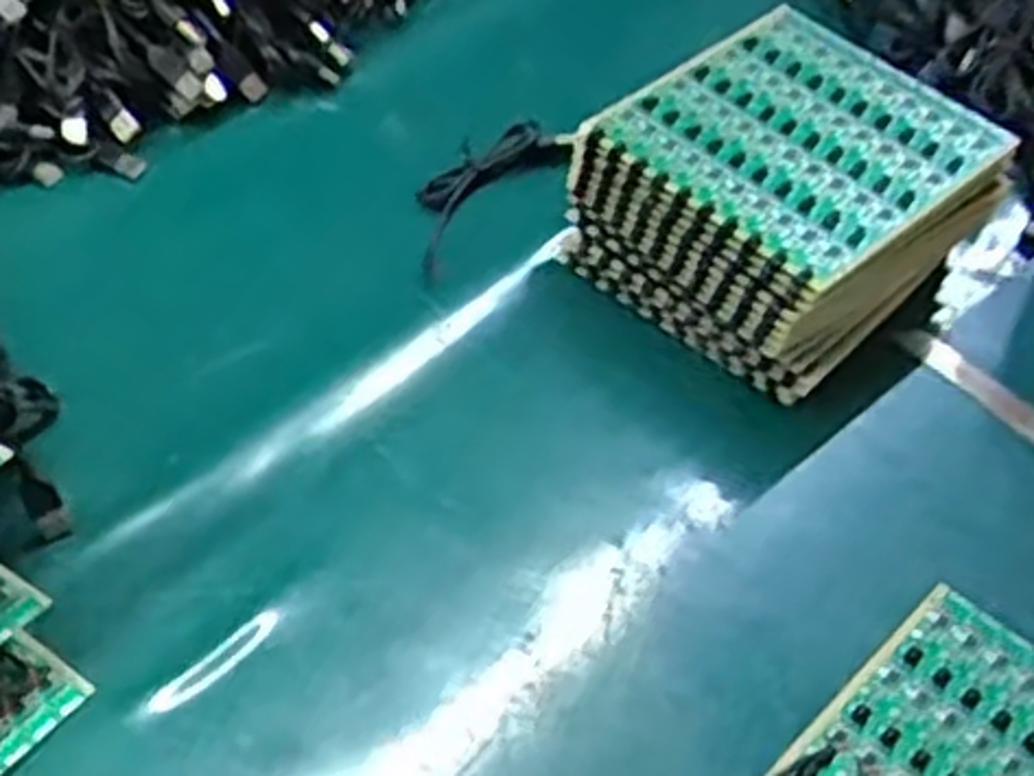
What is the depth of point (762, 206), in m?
0.617
